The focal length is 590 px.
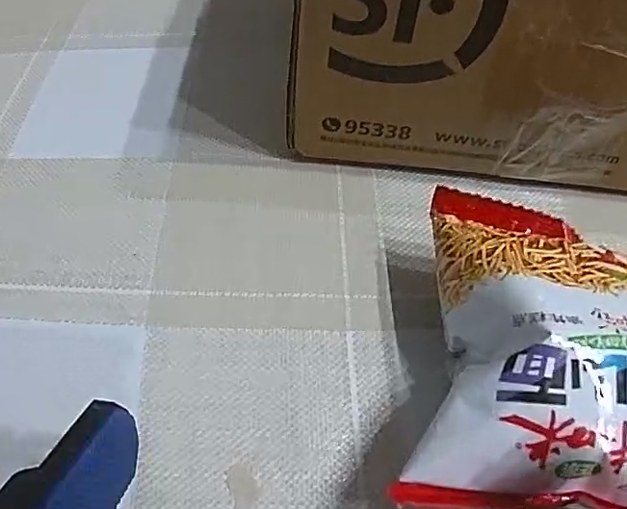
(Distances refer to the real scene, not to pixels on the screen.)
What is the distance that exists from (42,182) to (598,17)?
0.230m

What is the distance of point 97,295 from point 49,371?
3.4 cm

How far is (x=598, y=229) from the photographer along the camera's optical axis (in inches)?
9.53

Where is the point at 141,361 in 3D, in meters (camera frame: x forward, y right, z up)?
(0.194, -0.059, -0.036)

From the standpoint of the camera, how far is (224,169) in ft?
0.803

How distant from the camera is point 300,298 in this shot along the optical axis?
210 mm

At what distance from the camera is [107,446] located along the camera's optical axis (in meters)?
0.107

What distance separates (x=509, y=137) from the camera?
0.740 ft

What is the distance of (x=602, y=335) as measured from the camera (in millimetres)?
148

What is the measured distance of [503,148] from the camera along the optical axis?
0.231 meters

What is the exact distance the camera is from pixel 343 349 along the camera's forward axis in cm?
19.7

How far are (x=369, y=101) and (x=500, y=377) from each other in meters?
0.116

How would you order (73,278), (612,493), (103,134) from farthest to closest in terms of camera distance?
(103,134), (73,278), (612,493)

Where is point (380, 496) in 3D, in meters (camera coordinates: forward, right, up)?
(0.166, 0.019, -0.072)

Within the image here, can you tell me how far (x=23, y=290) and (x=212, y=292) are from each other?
2.95 inches

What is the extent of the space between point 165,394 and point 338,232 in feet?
0.294

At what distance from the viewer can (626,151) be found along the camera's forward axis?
224mm

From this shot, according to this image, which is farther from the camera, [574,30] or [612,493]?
[574,30]

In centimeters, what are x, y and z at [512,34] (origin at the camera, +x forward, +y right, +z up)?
(18.4, 6.6, 7.5)

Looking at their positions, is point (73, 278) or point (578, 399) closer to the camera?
point (578, 399)

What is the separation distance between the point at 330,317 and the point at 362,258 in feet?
0.092

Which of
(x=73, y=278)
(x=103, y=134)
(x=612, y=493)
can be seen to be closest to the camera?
(x=612, y=493)

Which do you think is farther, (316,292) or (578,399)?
(316,292)
